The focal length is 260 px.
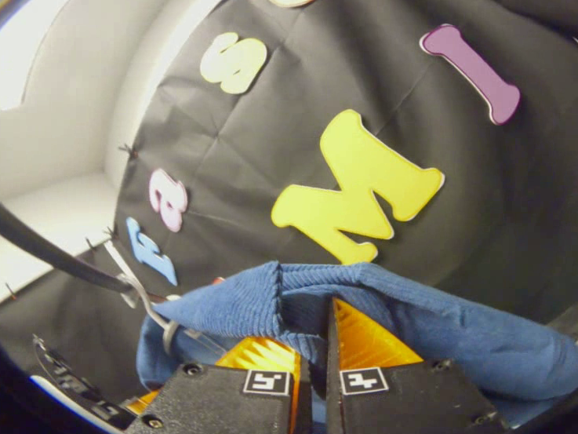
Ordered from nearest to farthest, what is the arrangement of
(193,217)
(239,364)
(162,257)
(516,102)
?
(239,364) < (516,102) < (193,217) < (162,257)

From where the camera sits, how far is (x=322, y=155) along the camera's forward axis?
0.56 m

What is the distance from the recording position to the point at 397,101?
45.8 cm

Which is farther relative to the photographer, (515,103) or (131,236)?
(131,236)

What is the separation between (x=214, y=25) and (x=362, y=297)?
967mm

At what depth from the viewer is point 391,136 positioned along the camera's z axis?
0.48 metres

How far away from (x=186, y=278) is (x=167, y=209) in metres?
0.30

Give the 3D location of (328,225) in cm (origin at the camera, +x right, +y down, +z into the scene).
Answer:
(9.3, 2.4, 59.4)

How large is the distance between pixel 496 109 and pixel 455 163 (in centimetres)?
18.9

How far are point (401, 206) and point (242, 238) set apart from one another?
1.451 ft

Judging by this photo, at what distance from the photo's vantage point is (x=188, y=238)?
2.699 ft

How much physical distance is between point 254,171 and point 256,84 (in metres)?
0.27

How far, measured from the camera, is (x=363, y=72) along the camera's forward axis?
46.7 cm

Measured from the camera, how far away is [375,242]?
56.1 centimetres

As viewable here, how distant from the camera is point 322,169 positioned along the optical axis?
569mm

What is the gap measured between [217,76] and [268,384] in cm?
81.2

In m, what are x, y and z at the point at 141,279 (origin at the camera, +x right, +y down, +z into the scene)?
(-0.734, 0.359, 1.051)

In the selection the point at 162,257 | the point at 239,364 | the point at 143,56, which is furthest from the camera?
the point at 143,56

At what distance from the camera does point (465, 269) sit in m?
0.48

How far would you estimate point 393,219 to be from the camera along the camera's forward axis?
1.737 feet

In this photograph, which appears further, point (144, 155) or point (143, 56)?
point (143, 56)

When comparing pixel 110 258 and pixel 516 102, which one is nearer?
pixel 516 102

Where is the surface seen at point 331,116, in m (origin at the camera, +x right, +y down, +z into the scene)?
(0.094, -0.262, 0.529)
